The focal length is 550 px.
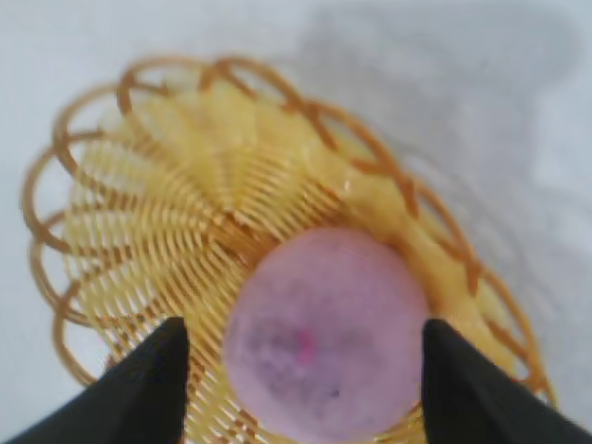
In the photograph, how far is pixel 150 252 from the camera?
223 mm

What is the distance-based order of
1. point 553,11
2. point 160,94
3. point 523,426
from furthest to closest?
point 160,94, point 553,11, point 523,426

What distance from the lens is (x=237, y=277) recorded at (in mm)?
214

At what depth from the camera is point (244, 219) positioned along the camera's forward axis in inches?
8.17

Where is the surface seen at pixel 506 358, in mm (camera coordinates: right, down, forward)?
(73, 47, 192)

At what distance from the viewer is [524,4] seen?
0.569 ft

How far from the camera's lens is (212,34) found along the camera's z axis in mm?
201

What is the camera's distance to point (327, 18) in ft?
0.619

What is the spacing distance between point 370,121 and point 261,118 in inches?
1.53

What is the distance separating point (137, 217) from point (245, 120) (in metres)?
0.060

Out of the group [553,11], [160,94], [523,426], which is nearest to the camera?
[523,426]

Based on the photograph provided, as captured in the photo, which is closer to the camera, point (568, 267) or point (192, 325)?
point (568, 267)

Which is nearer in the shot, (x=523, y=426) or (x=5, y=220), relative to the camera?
(x=523, y=426)

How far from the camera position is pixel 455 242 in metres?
0.189

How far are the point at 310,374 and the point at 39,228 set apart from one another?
137 millimetres

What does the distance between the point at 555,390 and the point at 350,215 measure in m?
0.093

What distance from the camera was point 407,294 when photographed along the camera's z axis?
0.603ft

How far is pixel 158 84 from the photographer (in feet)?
0.688

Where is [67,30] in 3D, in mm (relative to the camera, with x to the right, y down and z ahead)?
(-88, -74, 216)

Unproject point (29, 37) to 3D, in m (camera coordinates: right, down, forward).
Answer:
(-0.105, -0.073, 0.221)

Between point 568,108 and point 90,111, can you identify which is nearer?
point 568,108

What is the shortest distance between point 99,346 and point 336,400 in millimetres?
115
